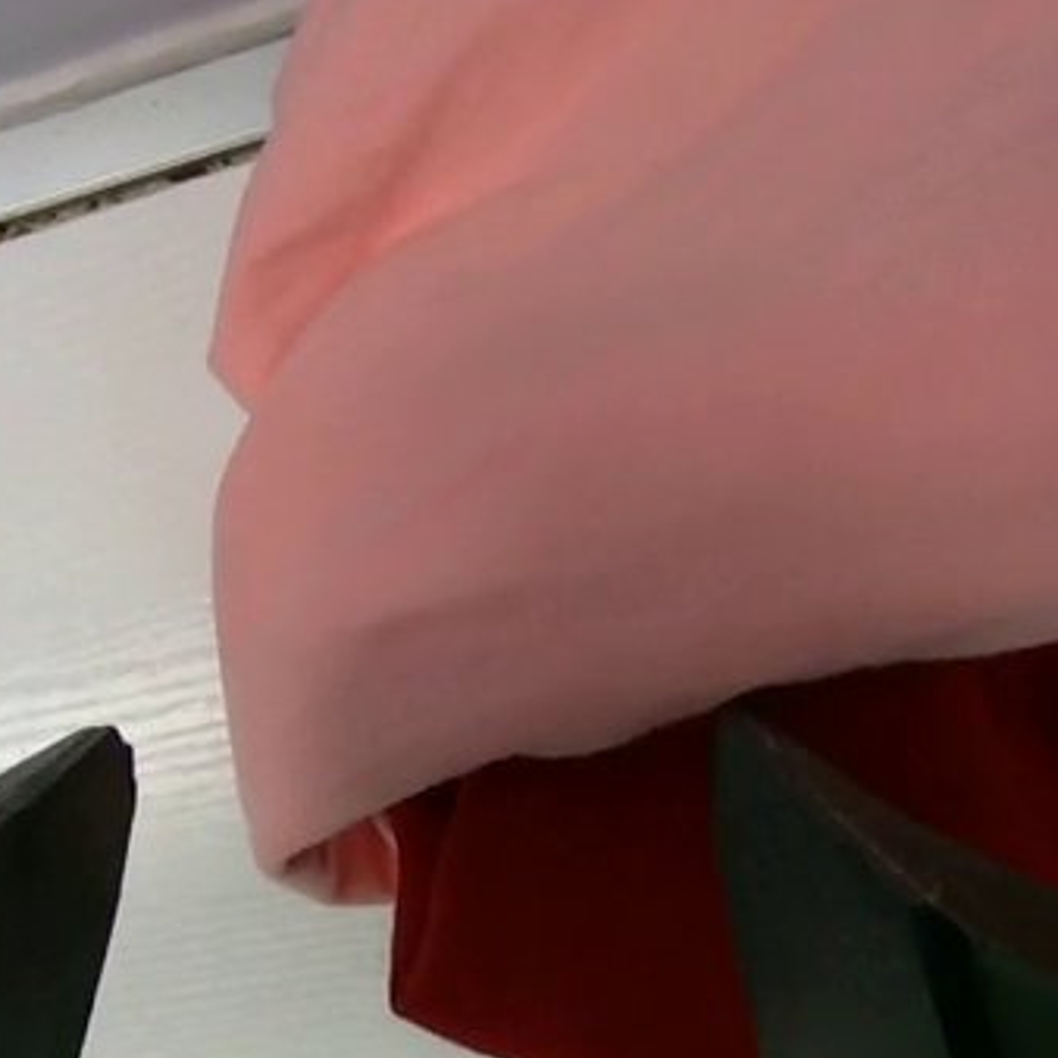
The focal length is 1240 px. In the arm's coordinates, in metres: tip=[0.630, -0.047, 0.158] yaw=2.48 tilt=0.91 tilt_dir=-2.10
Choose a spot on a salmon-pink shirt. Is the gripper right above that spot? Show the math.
Salmon-pink shirt: at (868, 292)
Spot straight below the gripper: (462, 719)
Error right in the picture ≈ 0.056 m
Error up in the picture ≈ 0.056 m
Picture right, in the arm's axes = (cos(yaw), sin(yaw)) = (cos(2.48), sin(2.48)) = (-0.789, 0.614)
Picture up, in the arm's axes = (-sin(yaw), cos(yaw)) = (-0.614, -0.789)
Move = error right × picture right + error up × picture up = 0.056 × (-0.789, 0.614) + 0.056 × (-0.614, -0.789) = (-0.079, -0.010) m
Goal = tip + move = (0.630, -0.047) + (-0.079, -0.010) = (0.551, -0.057) m
Distance to move = √((-0.079)² + (-0.010)²) = 0.080 m
Lined up (within 0.02 m)? 0.080 ≥ 0.02, so no
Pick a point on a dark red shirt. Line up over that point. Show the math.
Dark red shirt: at (615, 950)
Spot straight below the gripper: (462, 719)
Error right in the picture ≈ 0.020 m
Error up in the picture ≈ -0.037 m
Picture right, in the arm's axes = (cos(yaw), sin(yaw)) = (cos(2.48), sin(2.48)) = (-0.789, 0.614)
Picture up, in the arm's axes = (-sin(yaw), cos(yaw)) = (-0.614, -0.789)
Move = error right × picture right + error up × picture up = 0.020 × (-0.789, 0.614) + (-0.037) × (-0.614, -0.789) = (0.007, 0.041) m
Goal = tip + move = (0.630, -0.047) + (0.007, 0.041) = (0.637, -0.006) m
Distance to move = √(0.007² + 0.041²) = 0.042 m
Lined up to begin with (within 0.02 m)? 0.042 ≥ 0.02, so no
